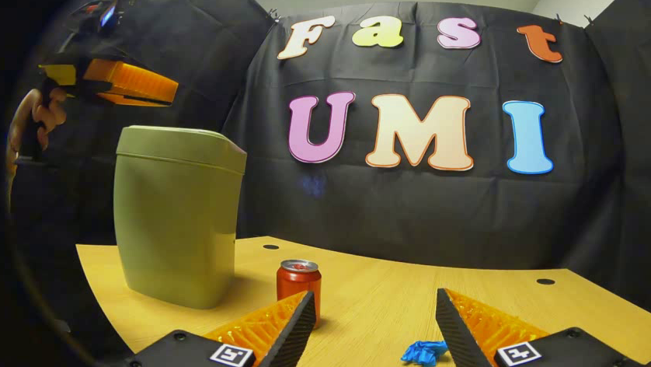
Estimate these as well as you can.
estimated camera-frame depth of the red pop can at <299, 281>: 310 mm
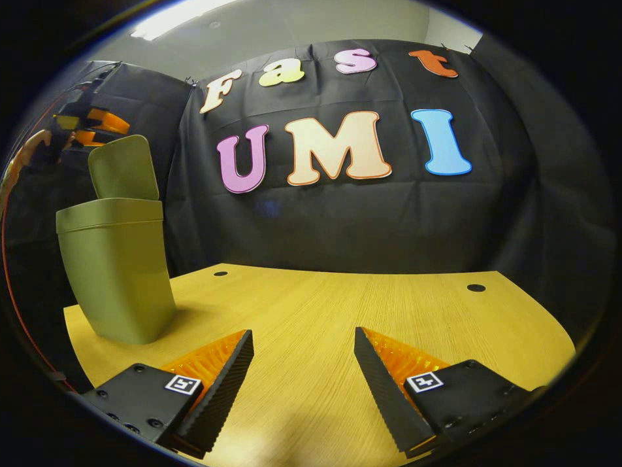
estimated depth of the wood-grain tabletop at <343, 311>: 424 mm
